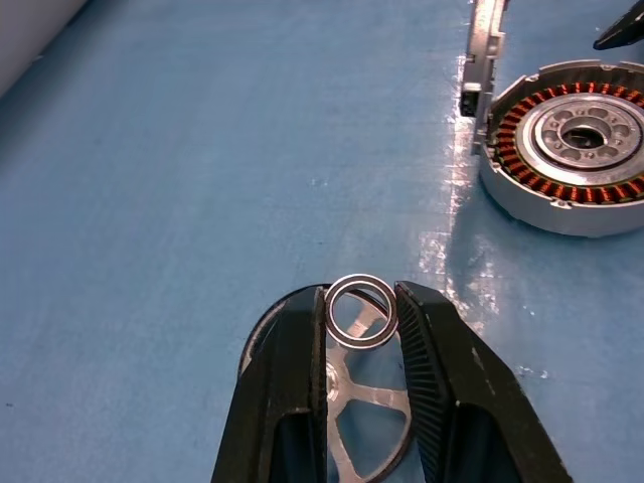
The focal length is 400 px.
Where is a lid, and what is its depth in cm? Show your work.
Pixel: (486, 39)
Edges: (463, 71), (494, 76)
Size in pixels = √((494 - 463)² + (76 - 71)²) = 31 px
Actual size ≈ 1.1 cm
Depth = focal length × actual size / size in pixels = 400 × 1.1 / 31 = 14.2 cm
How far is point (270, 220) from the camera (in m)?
0.233
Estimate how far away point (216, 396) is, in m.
0.189
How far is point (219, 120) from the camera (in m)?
0.284
